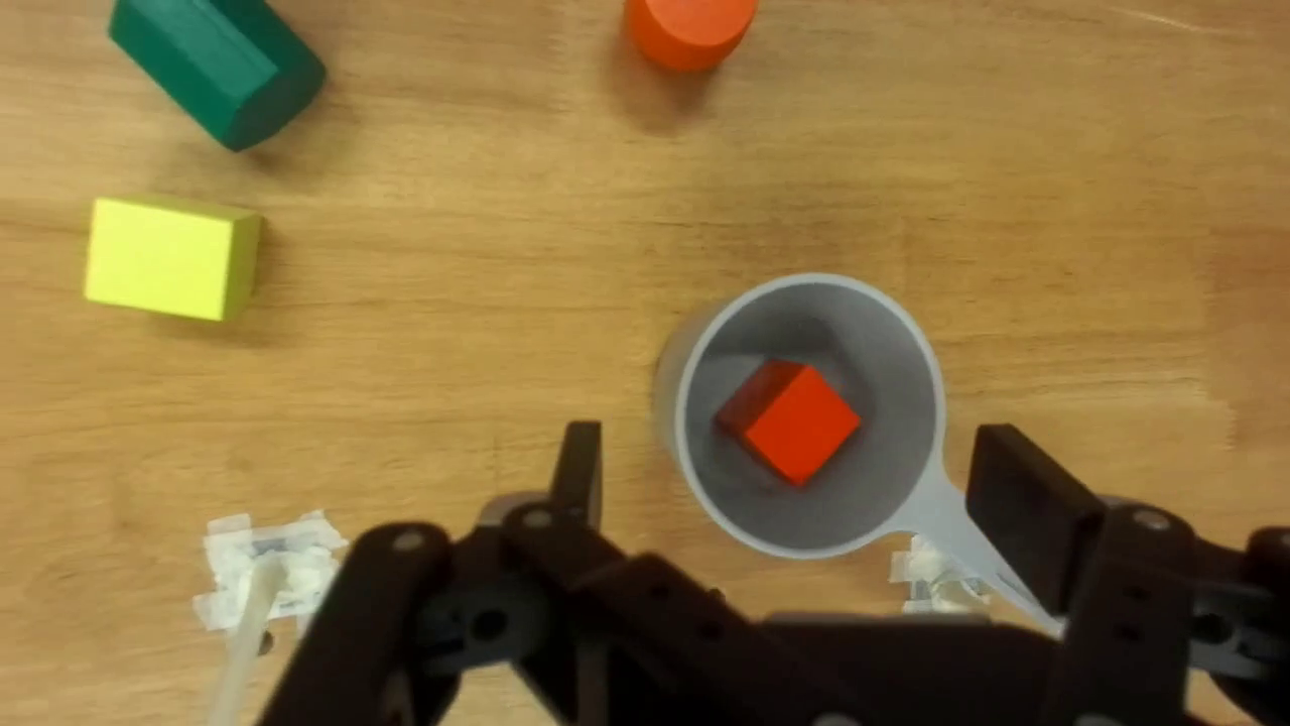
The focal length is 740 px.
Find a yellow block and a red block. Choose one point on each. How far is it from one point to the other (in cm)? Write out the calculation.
Yellow block: at (159, 257), depth ≈ 20.4 cm
Red block: at (804, 426), depth ≈ 24.7 cm
Difference in the image plane ≈ 19.4 cm
Depth difference = 24.7 − 20.4 = 4.3 cm
Total distance = √(difference in the image plane² + depth difference²) = √(19.4² + 4.3²) = 19.9 cm
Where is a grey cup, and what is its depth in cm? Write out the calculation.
Position in the image: (892, 456)
Edge pixels: (732, 536), (943, 439)
Apparent size = √((943 − 732)² + (536 − 439)²) = 232 px
True size ≈ 7.3 cm
Distance = focal length × true size / apparent size = 740 × 7.3 / 232 = 23.3 cm
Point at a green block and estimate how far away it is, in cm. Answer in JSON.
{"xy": [224, 74], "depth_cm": 19.5}
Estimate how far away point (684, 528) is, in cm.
27.8
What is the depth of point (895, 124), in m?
0.280
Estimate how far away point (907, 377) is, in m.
0.238
